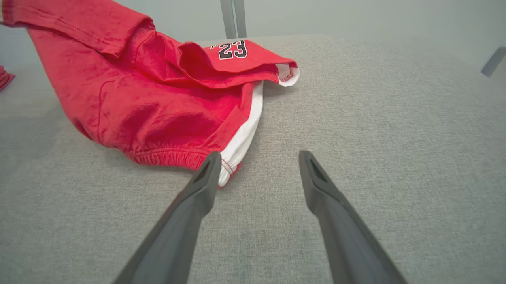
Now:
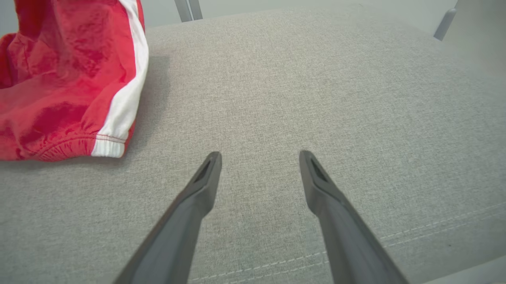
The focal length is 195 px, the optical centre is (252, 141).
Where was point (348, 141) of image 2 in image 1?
[410, 195]
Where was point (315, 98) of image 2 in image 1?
[374, 141]
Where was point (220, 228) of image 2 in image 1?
[273, 272]
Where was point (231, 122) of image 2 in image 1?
[287, 157]
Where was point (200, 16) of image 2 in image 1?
[243, 30]
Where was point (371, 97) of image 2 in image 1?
[434, 148]
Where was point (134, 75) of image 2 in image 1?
moved
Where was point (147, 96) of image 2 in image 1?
hidden
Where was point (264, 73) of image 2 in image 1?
[319, 107]
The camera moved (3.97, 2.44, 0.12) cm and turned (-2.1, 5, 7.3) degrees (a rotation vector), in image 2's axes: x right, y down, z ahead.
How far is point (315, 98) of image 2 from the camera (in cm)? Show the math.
Same point in image 1: (374, 141)
Lens distortion: small
With the camera's turn undone = (374, 141) rotated by (2.1, -5, -7.3) degrees = (350, 120)
Shift in x = 350 − 315 = 35 px
Pixels from centre = 350 − 252 = 98 px
Depth = (focal length × move right − pixels from centre × move ahead) ÷ shift = (195 × 3.97 − 98 × 0.12) ÷ 35 = (774.15 − 11.76) ÷ 35 = 762.39 ÷ 35 = 21.8 cm
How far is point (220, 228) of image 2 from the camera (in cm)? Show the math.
Same point in image 1: (273, 272)
Lens distortion: small
With the camera's turn undone = (273, 272) rotated by (2.1, -5, -7.3) degrees = (271, 258)
Shift in x = 271 − 220 = 51 px
Pixels from centre = 271 − 252 = 19 px
Depth = (focal length × move right − pixels from centre × move ahead) ÷ shift = (195 × 3.97 − 19 × 0.12) ÷ 51 = (774.15 − 2.28) ÷ 51 = 771.87 ÷ 51 = 15.1 cm
